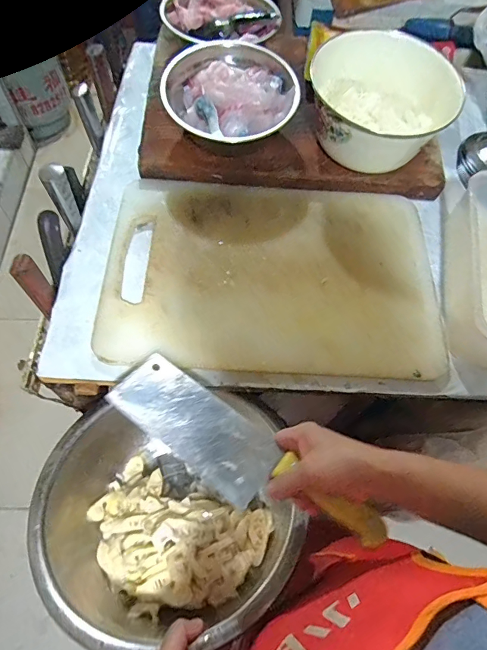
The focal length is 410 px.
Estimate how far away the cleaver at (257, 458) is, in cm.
40.1
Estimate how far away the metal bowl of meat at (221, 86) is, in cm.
59.9
